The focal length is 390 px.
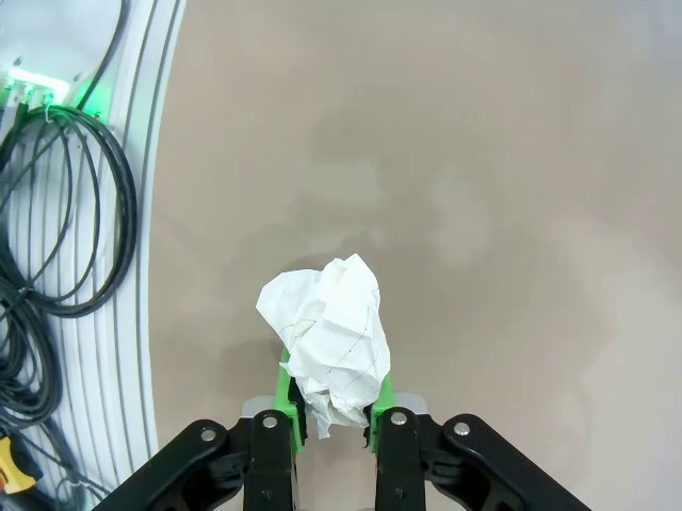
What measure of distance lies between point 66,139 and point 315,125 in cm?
32.0

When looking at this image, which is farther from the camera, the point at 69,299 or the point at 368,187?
the point at 69,299

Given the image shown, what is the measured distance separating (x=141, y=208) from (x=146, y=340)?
124 mm

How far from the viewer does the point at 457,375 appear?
0.150 metres

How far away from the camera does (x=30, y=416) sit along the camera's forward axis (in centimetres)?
35.2

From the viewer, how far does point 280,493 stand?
0.074 m

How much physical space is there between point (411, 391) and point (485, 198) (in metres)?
0.083

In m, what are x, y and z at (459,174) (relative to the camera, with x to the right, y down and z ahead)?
(0.046, -0.035, 0.142)

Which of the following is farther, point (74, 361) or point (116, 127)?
point (74, 361)

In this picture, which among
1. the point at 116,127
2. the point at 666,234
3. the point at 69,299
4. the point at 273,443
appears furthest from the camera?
the point at 69,299

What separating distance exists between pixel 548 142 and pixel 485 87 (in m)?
0.033

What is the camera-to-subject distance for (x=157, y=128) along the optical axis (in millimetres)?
309

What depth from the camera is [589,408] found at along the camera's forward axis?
0.143 meters

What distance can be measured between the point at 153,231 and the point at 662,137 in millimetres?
239

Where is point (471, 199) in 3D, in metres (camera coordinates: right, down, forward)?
(0.050, -0.026, 0.142)

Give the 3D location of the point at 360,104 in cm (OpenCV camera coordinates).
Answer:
(0.8, -6.4, 14.4)

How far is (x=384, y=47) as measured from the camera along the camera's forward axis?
0.140 m

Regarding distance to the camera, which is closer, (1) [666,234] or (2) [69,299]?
(1) [666,234]

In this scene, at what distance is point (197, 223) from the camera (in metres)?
0.158

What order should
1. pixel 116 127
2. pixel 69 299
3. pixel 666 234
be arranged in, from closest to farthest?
1. pixel 666 234
2. pixel 116 127
3. pixel 69 299

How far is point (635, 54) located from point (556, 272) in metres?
0.114

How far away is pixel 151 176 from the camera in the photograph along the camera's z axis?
0.315 metres

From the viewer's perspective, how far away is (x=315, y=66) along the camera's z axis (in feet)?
0.473
